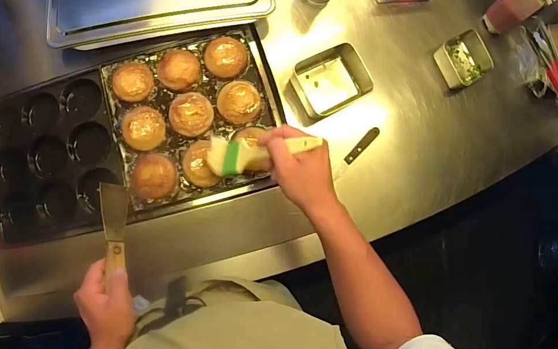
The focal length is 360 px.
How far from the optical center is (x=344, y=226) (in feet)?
1.41

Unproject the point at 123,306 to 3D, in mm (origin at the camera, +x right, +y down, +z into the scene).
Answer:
(-184, 169, 393)

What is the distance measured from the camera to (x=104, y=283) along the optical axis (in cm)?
42.2

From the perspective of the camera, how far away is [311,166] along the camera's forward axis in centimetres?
43.8

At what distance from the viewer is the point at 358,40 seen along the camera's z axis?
729 millimetres

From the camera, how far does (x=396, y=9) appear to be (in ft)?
2.36

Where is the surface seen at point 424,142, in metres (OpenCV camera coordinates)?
(0.308, -0.059, 0.702)

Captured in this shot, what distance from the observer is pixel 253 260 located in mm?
757

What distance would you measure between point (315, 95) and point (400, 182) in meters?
0.24

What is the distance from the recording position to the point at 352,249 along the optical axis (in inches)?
16.75

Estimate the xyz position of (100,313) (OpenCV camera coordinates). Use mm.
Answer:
(-208, 178, 378)

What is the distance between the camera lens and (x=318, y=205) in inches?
17.02

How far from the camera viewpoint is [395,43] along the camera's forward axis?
2.346 feet
